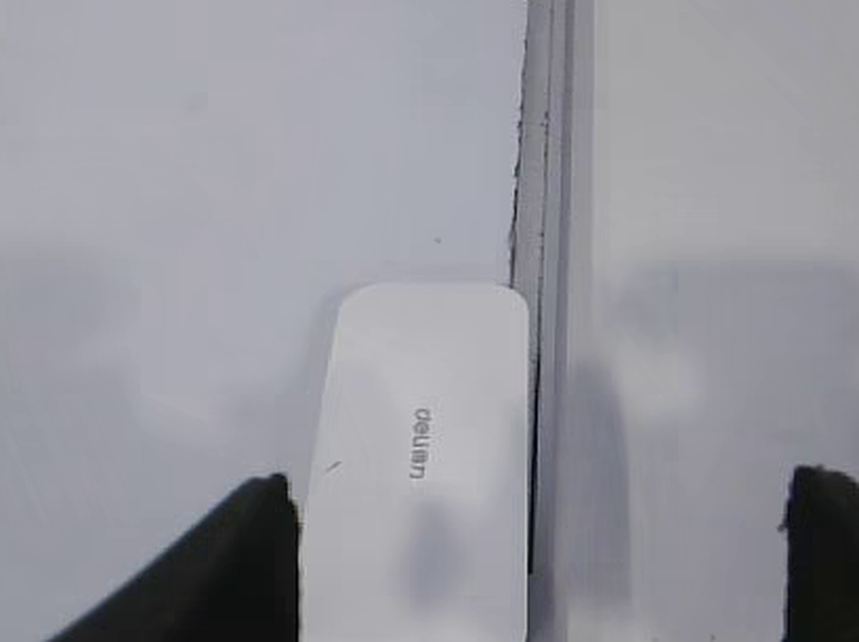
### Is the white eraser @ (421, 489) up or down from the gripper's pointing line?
Down

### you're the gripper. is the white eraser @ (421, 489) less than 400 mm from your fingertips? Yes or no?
Yes

